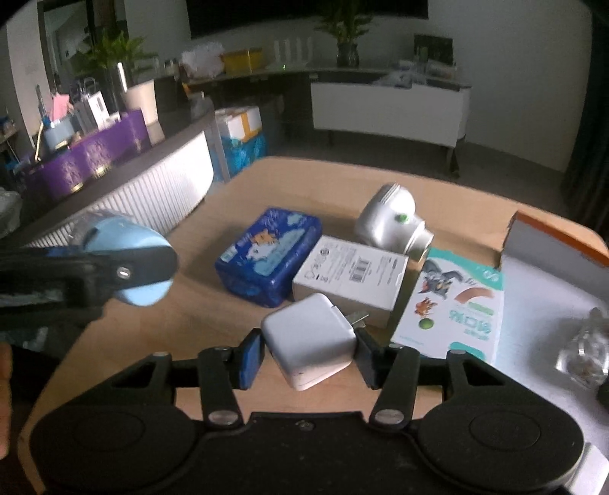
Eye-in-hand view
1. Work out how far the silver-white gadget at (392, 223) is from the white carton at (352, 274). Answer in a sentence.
Taking depth into account, the silver-white gadget at (392, 223) and the white carton at (352, 274) are 5.6 cm apart.
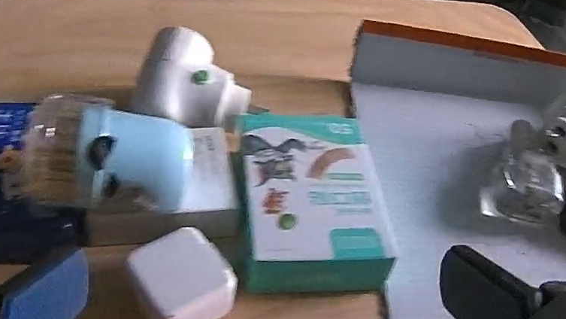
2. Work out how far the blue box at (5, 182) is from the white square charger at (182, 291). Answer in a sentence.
Taking depth into account, the blue box at (5, 182) and the white square charger at (182, 291) are 9.9 cm apart.
